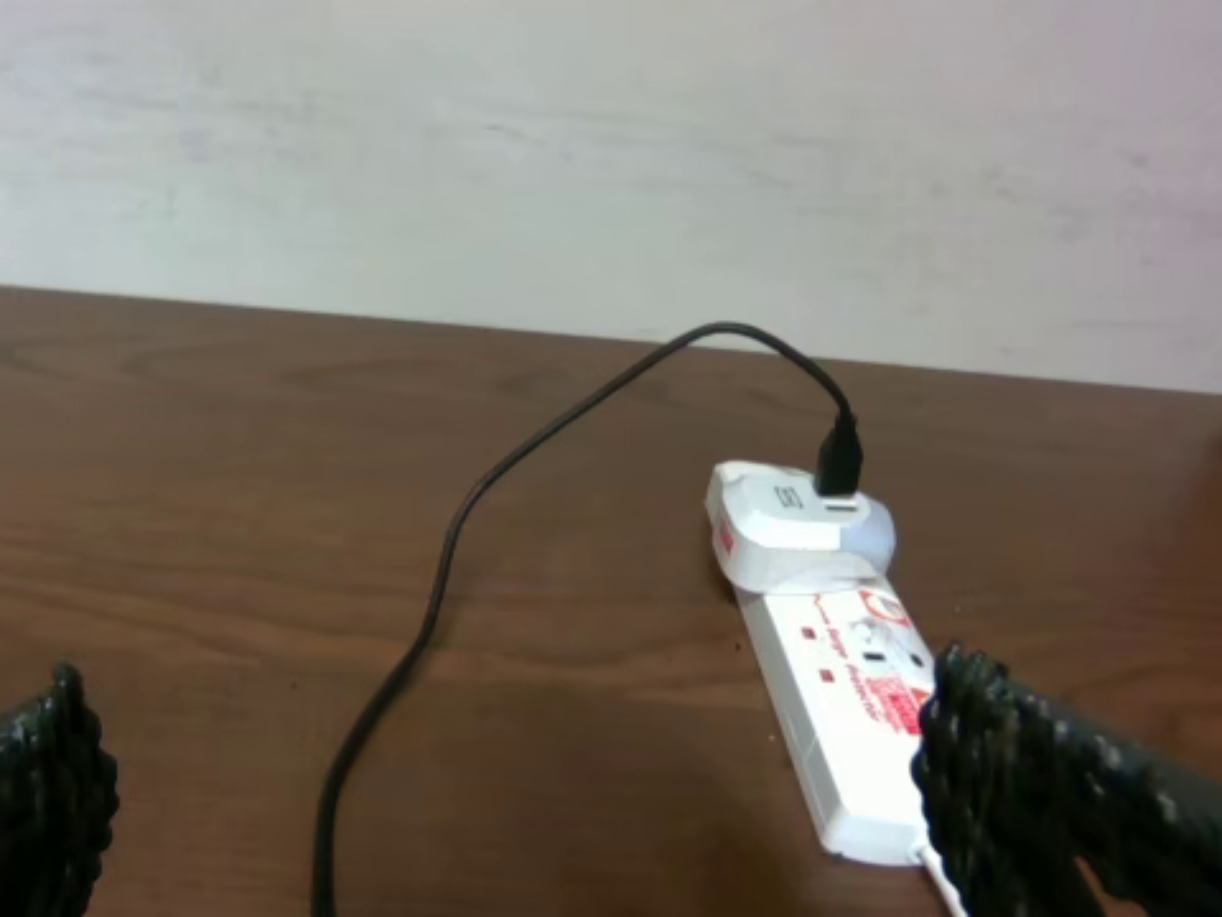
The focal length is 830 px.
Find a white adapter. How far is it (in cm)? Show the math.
Pixel: (800, 546)
Endpoints: (777, 466), (921, 861)
Size in pixels = √((921 - 777)² + (861 - 466)²) = 420 px
Actual size ≈ 15.4 cm
Distance from the camera = focal length × actual size / size in pixels = 830 × 15.4 / 420 = 30.4 cm
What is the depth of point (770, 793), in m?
0.281
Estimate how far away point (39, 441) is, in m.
0.440
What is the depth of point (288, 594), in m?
0.351
